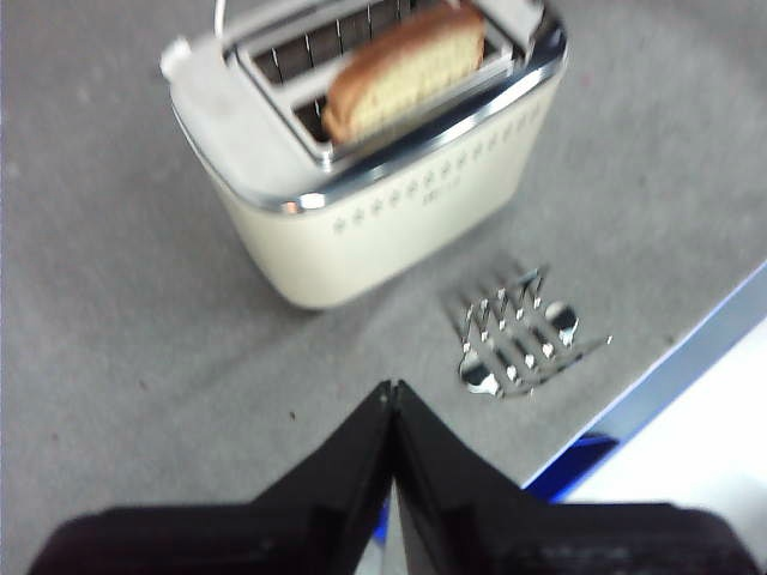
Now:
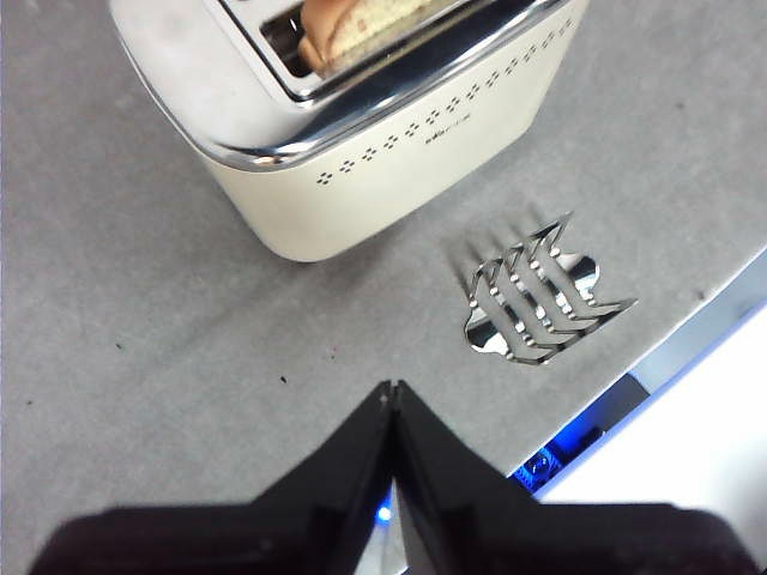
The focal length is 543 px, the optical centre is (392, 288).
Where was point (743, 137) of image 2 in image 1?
[698, 206]
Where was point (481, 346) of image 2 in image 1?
[474, 384]
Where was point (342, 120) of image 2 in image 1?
[355, 178]
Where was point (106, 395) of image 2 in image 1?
[127, 431]
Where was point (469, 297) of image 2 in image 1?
[462, 341]
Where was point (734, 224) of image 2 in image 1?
[695, 280]
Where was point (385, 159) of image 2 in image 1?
[389, 215]
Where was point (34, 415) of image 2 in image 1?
[59, 448]
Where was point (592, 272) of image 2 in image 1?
[573, 323]
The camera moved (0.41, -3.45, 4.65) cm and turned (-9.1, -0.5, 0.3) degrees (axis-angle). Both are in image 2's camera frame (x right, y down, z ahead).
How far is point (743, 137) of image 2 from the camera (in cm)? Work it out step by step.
In image 1: (698, 206)
Lens distortion: small
With the camera's turn undone = (698, 206) rotated by (9.1, 0.5, -0.3) degrees = (715, 112)
Disparity in x = 715 − 743 = -28 px
Pixels from centre = 715 − 392 = 323 px
Depth = (focal length × move right − pixels from centre × move ahead) / disparity = (543 × 0.41 − 323 × 4.65) / (-28) = (222.63 − 1501.95) / (-28) = -1279.32 / (-28) = 45.7 cm
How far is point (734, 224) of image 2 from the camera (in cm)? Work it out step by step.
In image 1: (695, 280)
Lens distortion: small
With the camera's turn undone = (695, 280) rotated by (9.1, 0.5, -0.3) degrees = (706, 191)
Disparity in y = 191 − 224 = -33 px
Pixels from centre = 191 − 288 = -97 px
Depth = (focal length × move down − pixels from centre × move ahead) / disparity = (543 × (-3.45) − (-97) × 4.65) / (-33) = (-1873.35 − (-451.05)) / (-33) = -1422.3 / (-33) = 43.1 cm
